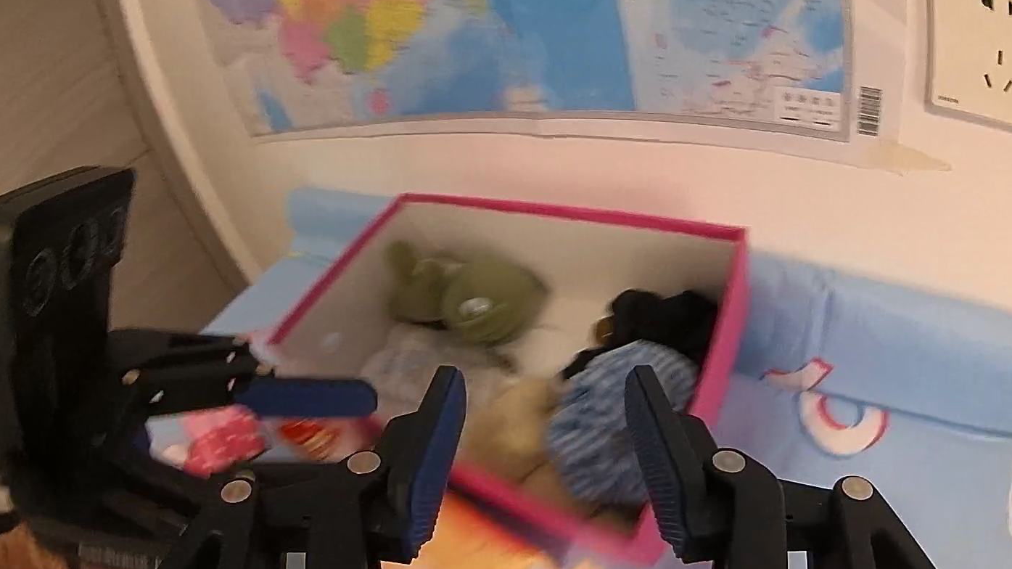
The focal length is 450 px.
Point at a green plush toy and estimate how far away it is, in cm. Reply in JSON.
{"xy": [489, 300], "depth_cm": 30.6}
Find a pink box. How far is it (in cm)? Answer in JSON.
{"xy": [589, 254], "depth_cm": 30.7}
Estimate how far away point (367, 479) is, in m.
0.069
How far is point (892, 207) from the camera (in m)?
0.206
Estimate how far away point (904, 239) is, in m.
0.210
